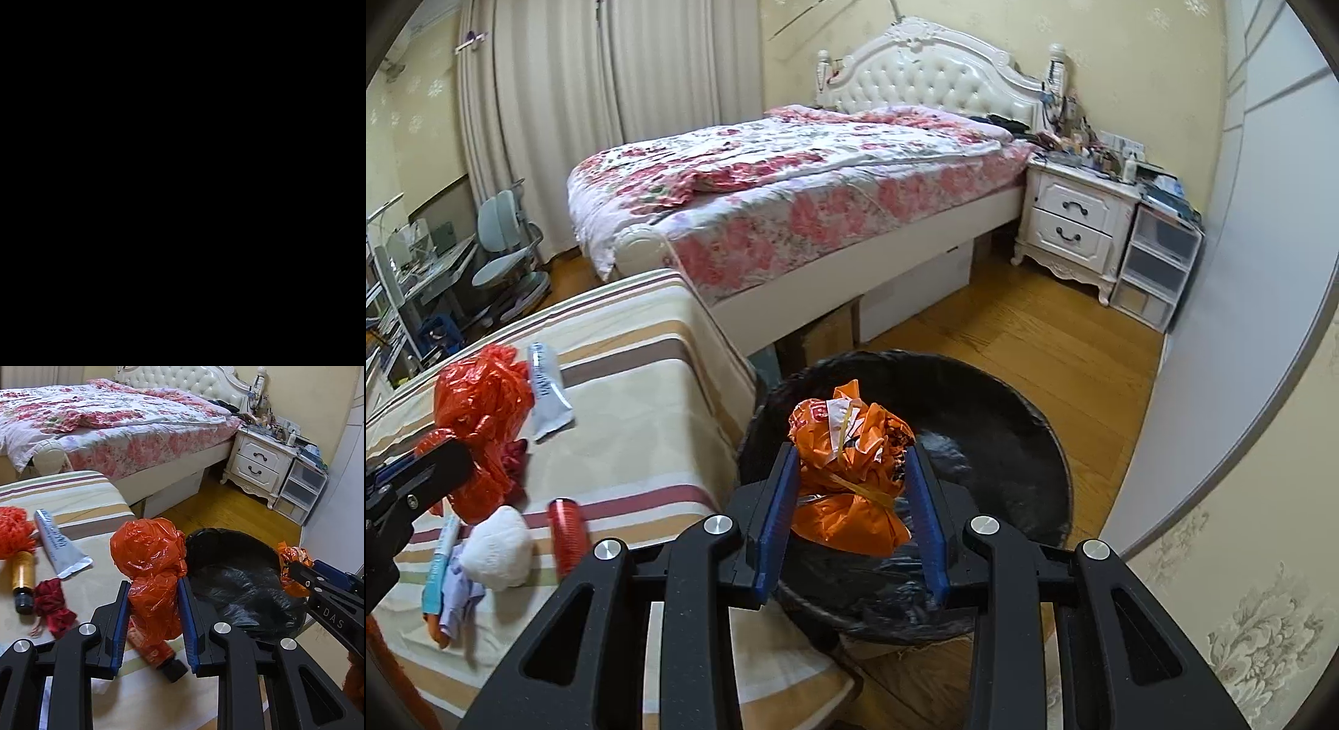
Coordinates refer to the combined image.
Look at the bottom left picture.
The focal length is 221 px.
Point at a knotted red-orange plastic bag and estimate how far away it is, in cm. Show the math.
Location: (151, 564)
Opposite edges: (139, 519), (177, 637)
Size in the image = √((177 − 139)² + (637 − 519)²) = 124 px
Real size ≈ 7.2 cm
Distance = focal length × real size ÷ size in the image = 221 × 7.2 ÷ 124 = 12.8 cm
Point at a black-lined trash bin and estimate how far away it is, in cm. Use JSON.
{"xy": [237, 589], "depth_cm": 45.2}
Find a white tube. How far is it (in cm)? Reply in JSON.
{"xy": [59, 543], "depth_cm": 23.6}
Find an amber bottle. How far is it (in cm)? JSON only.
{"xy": [23, 578], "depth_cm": 19.0}
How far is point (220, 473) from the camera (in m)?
1.959
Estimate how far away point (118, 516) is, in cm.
32.4
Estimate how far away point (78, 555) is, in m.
0.242
